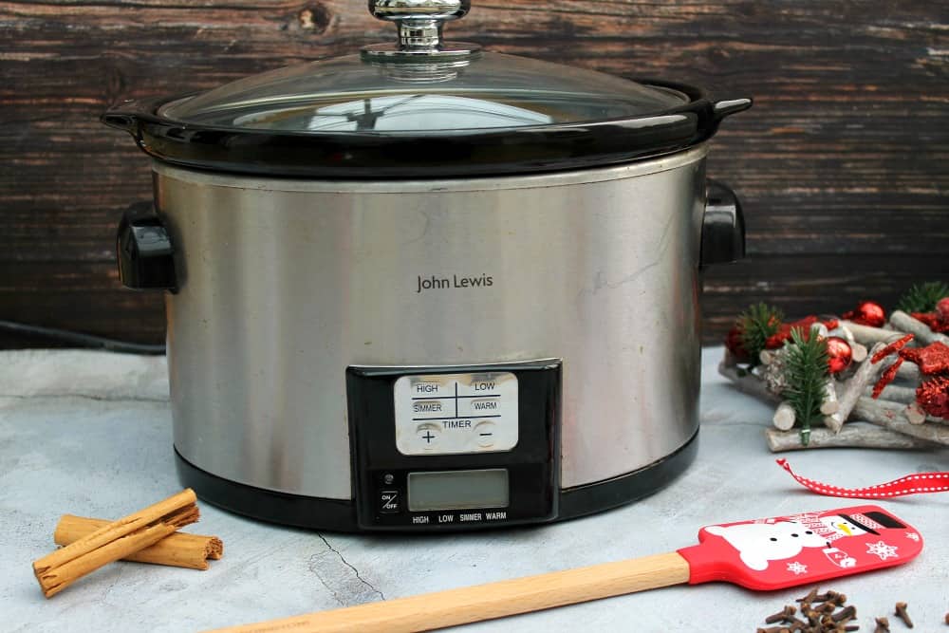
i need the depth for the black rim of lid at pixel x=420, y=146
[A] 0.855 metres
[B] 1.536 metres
[A]
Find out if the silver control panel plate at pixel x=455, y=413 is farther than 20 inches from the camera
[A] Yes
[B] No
[A]
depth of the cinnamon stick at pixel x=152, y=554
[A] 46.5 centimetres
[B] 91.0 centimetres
[B]
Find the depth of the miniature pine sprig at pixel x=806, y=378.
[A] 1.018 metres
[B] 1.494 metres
[A]
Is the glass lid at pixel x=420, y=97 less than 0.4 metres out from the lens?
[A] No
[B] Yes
[A]
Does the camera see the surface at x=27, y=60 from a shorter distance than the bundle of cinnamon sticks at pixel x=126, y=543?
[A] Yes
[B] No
[B]
